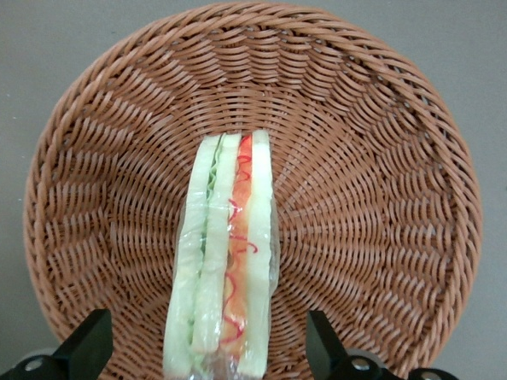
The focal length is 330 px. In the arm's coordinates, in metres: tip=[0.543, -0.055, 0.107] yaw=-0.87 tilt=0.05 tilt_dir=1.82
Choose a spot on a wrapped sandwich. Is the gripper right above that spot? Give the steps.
Wrapped sandwich: at (223, 270)
Where the gripper would land: (211, 315)
Error right in the picture ~ 0.006 m
Error up in the picture ~ 0.022 m
Picture right, in the arm's axes = (cos(yaw), sin(yaw)) = (cos(-0.87), sin(-0.87)) = (0.645, -0.764)
Picture up, in the arm's axes = (-sin(yaw), cos(yaw)) = (0.764, 0.645)
Move = error right * picture right + error up * picture up = 0.006 * (0.645, -0.764) + 0.022 * (0.764, 0.645) = (0.021, 0.010) m
Target = tip + move = (0.543, -0.055) + (0.021, 0.010) = (0.564, -0.045) m
Length of the move = sqrt(0.021**2 + 0.010**2) = 0.023 m
Lined up (within 0.02 m)? 0.023 >= 0.02, so no
